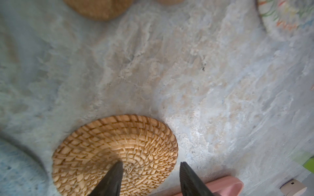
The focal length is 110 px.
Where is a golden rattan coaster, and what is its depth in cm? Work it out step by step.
Pixel: (115, 149)
Opposite edges: (53, 155), (177, 155)
Span in pixels = 177 − 53 = 124 px
Actual span ≈ 10.4 cm
Depth = focal length × actual span ÷ span in pixels = 110 × 10.4 ÷ 124 = 9.2 cm
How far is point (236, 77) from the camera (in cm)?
9.8
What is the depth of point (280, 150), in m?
0.201
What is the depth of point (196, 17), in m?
0.069
